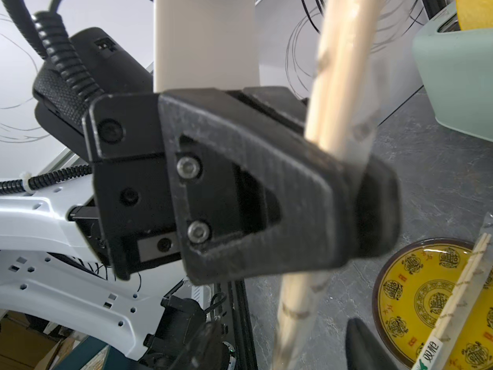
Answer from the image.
The lateral move that lines the hand up with the yellow plate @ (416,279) is 0.17 m to the right.
